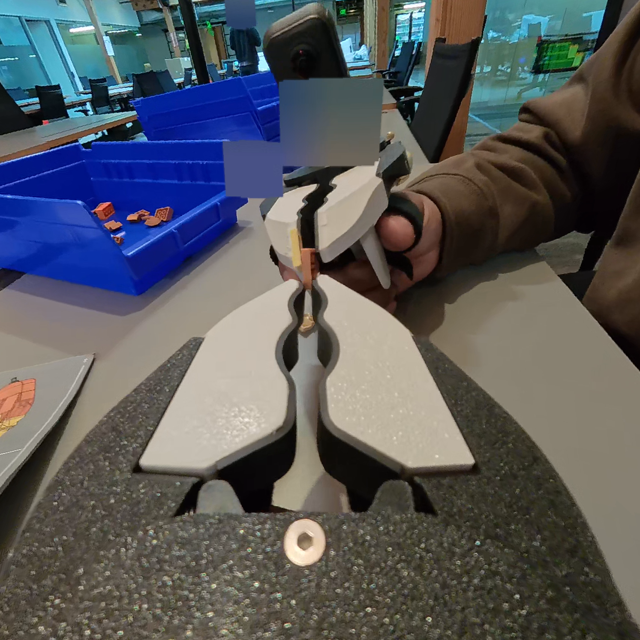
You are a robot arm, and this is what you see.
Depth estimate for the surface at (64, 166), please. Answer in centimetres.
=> 48.7 cm
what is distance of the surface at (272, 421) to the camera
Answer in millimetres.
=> 73 mm
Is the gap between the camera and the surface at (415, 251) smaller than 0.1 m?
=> no
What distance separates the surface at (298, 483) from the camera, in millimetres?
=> 184 mm
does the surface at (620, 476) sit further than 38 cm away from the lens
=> no
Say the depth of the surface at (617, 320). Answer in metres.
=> 0.268 m
